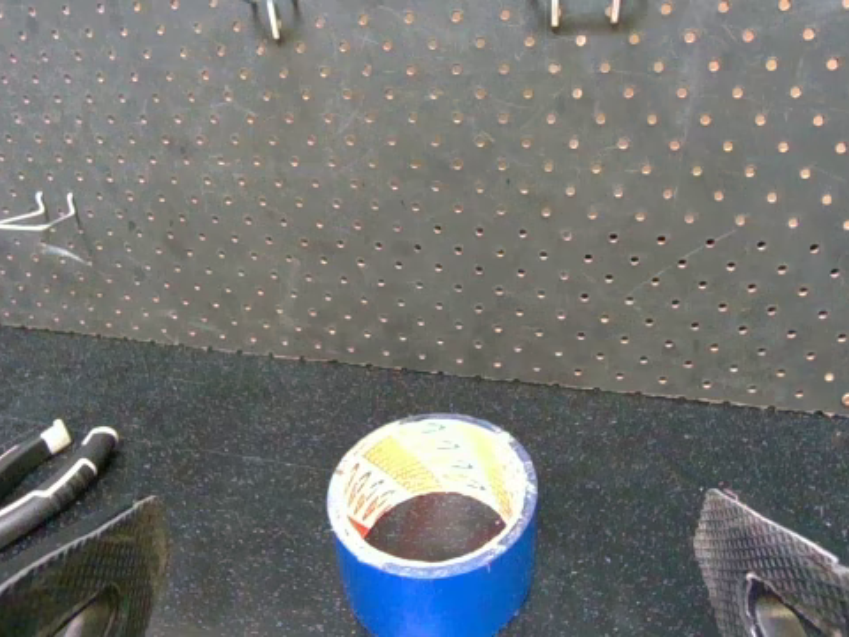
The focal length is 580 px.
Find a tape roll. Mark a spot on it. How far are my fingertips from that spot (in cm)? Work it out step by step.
Where the fingertips would meet: pixel (433, 502), depth ≈ 9.9 cm
Tape roll: pixel (437, 452), depth ≈ 29.0 cm
Forward = object depth − fingertip depth = 29.0 − 9.9 = 19.1 cm
Right of the fingertips ≈ 0.3 cm
Down from the fingertips ≈ 3.3 cm
Total distance = √(forward² + right² + down²) = √(19.1² + 0.3² + 3.3²) = 19.4 cm
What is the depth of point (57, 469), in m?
0.336
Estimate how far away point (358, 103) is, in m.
0.332
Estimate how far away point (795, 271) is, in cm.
31.1
